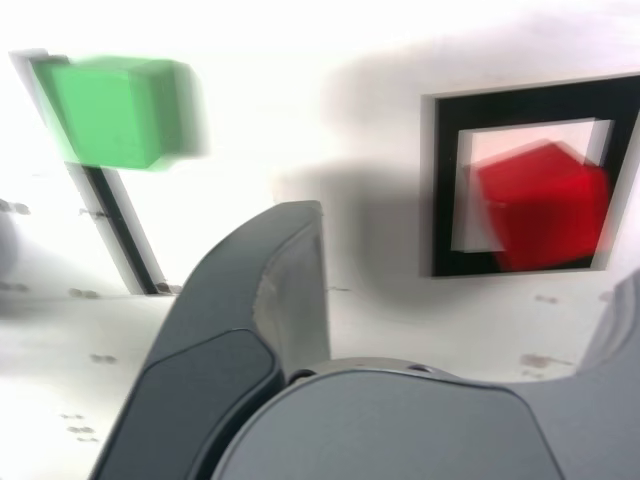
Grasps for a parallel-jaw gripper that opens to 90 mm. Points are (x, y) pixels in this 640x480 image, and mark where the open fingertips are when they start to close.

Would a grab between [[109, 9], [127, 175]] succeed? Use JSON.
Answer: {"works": true}

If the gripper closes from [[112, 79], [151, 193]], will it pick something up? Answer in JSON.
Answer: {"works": false, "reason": "finger_hits_object"}

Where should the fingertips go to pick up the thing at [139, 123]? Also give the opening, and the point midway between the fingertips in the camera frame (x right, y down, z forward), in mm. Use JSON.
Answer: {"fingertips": [[52, 90], [234, 126]], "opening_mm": 88, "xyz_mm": [-83, -63, 185]}

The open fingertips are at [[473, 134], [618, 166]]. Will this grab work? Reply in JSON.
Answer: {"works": false, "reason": "slips"}

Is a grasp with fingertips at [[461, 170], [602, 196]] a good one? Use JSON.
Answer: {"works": true}

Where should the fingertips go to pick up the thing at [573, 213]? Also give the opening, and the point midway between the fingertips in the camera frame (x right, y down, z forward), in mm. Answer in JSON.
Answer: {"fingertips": [[441, 198], [615, 186]], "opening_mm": 81, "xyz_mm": [102, -23, 190]}

